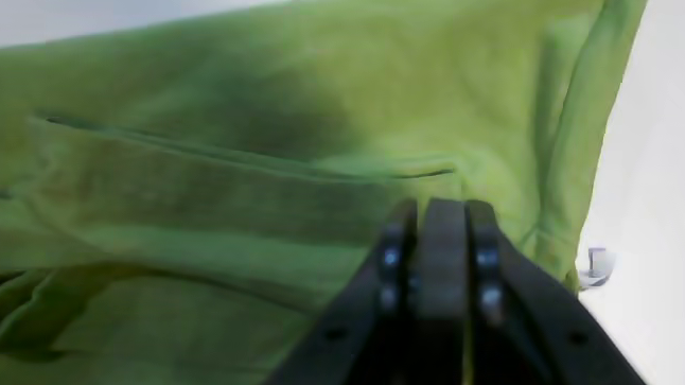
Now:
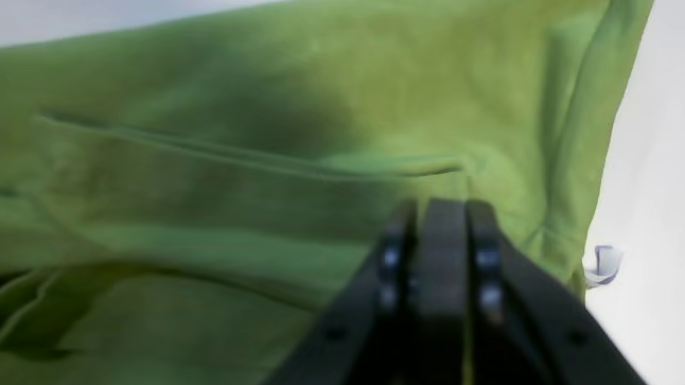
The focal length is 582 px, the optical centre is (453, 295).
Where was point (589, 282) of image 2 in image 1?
[582, 284]
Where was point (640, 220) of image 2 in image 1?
[634, 222]
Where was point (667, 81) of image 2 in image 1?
[660, 84]
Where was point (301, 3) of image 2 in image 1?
[296, 5]
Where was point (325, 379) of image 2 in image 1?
on the gripper
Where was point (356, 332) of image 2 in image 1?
on the gripper
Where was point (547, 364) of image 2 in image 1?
on the gripper
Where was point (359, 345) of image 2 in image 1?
on the gripper
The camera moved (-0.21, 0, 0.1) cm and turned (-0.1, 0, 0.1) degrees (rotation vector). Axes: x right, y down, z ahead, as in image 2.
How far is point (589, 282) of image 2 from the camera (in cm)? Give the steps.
In image 1: (582, 284)
Lens distortion: small
Without the rotation = (582, 284) rotated by (0.1, 0, -0.1) degrees = (582, 283)
Shift in x = 582 - 589 = -7 px, too small to triangulate
Depth ≈ 20.7 cm
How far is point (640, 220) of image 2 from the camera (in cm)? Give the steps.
In image 1: (634, 222)
Lens distortion: small
Without the rotation = (634, 222) rotated by (0.1, 0, -0.1) degrees = (634, 221)
Shift in x = 634 - 640 = -6 px, too small to triangulate
Depth ≈ 20.6 cm
